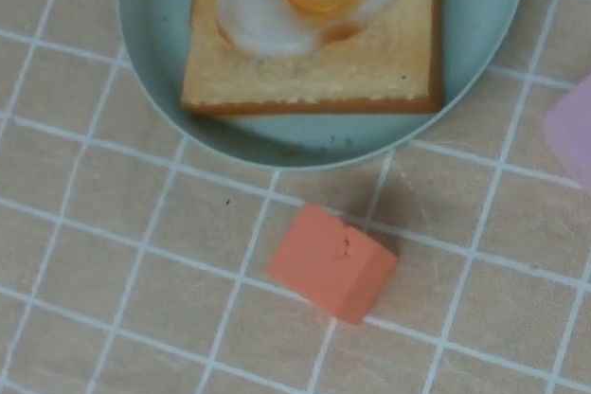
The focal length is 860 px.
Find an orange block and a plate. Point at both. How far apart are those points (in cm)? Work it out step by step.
Orange block: pixel (331, 263), depth ~ 33.8 cm
Plate: pixel (288, 142), depth ~ 38.5 cm
Gap in the image plane ~ 6.2 cm
Depth gap = 38.5 - 33.8 = 4.7 cm
Straight-line distance = sqrt(gap in the image plane**2 + depth gap**2) = sqrt(6.2**2 + 4.7**2) = 7.8 cm
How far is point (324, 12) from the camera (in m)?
0.366
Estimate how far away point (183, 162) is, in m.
0.398
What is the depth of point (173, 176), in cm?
39.8
